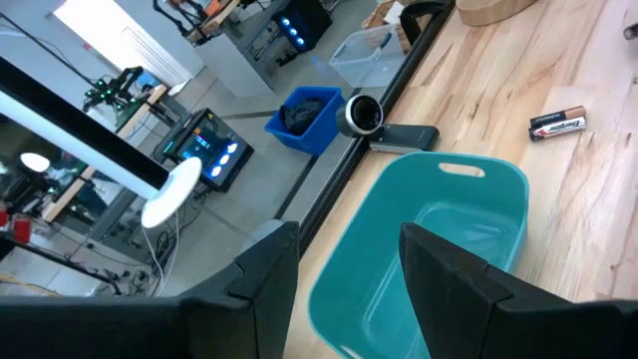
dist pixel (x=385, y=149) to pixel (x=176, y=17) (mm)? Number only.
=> 3814
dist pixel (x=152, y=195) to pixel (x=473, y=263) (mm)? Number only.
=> 1617
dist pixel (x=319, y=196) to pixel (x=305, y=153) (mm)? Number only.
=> 1933
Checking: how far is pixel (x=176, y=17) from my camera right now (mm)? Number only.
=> 3446
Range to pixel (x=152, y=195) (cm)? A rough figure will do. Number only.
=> 147
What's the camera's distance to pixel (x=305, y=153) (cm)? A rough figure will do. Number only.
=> 242
